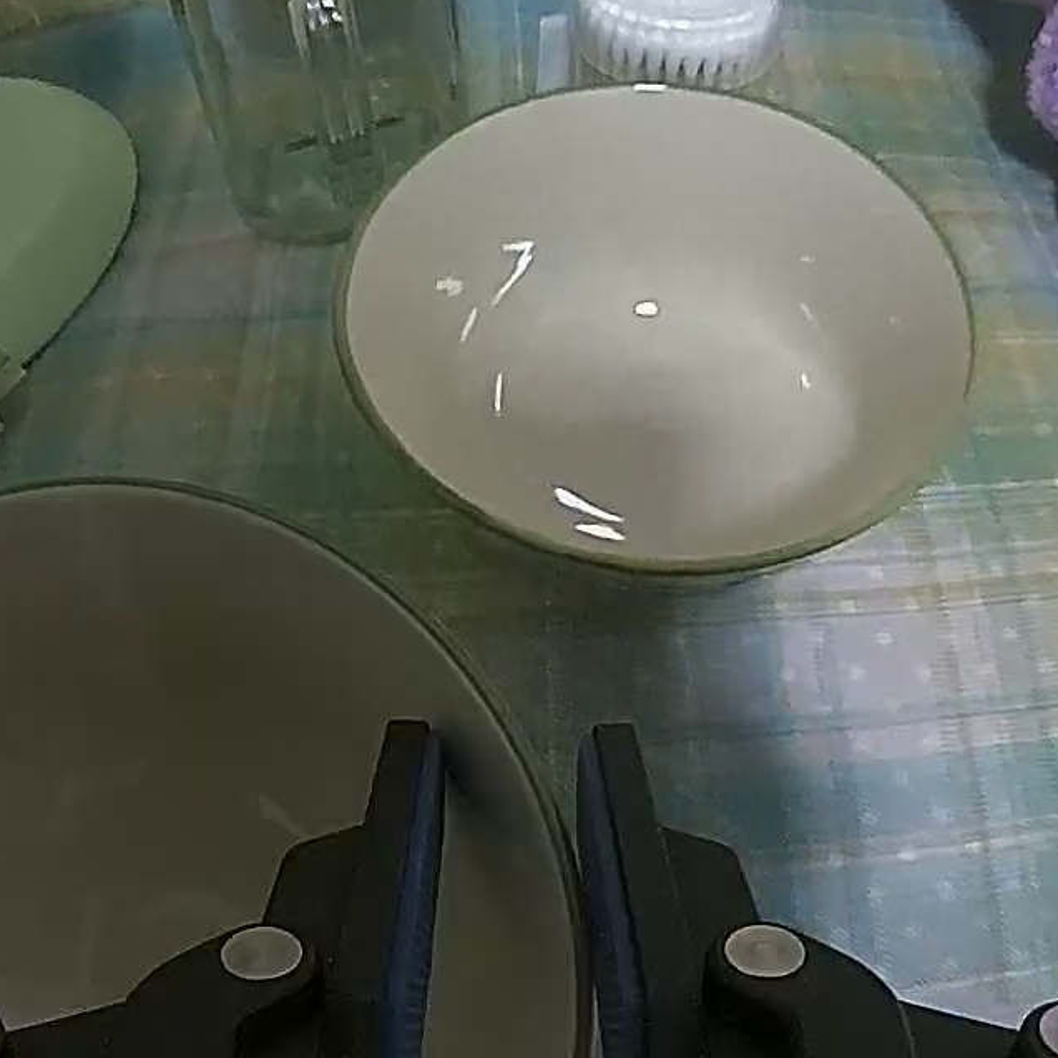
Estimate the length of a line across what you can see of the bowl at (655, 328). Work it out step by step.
True size ≈ 12.2 cm
Edge pixels: (344, 284), (969, 373)
Apparent size = √((969 − 344)² + (373 − 284)²) = 631 px
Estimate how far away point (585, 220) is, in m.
0.23
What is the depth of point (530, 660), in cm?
22.5
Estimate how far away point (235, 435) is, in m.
0.26
